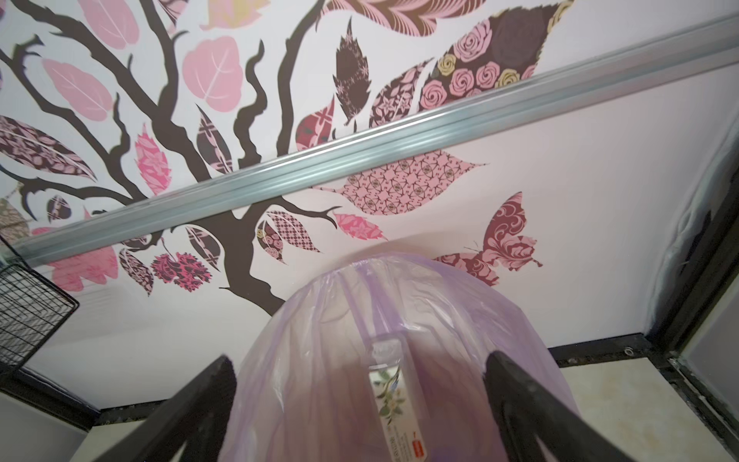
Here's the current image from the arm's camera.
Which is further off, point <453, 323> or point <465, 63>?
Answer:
point <453, 323>
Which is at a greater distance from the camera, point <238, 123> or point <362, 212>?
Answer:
point <362, 212>
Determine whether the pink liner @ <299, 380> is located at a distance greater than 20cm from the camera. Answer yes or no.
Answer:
yes
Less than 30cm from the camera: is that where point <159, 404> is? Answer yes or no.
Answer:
no
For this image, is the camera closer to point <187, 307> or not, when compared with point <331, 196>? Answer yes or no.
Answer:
no
